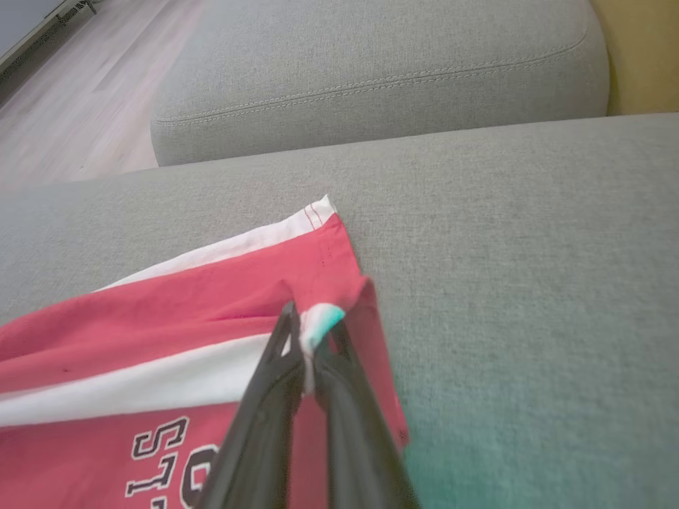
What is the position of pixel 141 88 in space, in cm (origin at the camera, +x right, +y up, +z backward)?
(-80.1, 67.8, -138.0)

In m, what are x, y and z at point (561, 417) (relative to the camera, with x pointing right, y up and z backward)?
(0.082, -0.060, -0.130)

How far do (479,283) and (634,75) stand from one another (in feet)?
1.15

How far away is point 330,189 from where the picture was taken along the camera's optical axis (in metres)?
0.24

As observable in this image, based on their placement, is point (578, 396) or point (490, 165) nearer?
point (578, 396)

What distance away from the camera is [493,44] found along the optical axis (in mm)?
365

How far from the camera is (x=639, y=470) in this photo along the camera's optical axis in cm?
11.6

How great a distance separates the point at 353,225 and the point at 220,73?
351 millimetres

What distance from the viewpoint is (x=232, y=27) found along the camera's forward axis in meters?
0.49

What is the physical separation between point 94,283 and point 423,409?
0.23 m

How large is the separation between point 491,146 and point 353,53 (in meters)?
0.23

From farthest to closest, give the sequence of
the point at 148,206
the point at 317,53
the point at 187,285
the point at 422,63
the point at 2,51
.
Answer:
the point at 2,51
the point at 317,53
the point at 422,63
the point at 148,206
the point at 187,285

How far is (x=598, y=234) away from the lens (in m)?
0.17

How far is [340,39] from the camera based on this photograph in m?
0.41

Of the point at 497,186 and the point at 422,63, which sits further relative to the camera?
the point at 422,63

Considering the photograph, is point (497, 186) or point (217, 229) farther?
point (217, 229)

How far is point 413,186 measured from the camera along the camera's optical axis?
0.22 metres

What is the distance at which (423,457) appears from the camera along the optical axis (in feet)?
0.42

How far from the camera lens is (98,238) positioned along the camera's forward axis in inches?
10.38

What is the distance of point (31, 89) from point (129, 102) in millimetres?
1010

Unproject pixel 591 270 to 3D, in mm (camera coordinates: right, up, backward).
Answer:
(112, -7, -164)

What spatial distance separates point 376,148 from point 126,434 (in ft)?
0.77

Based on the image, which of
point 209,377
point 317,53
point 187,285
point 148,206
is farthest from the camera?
point 317,53
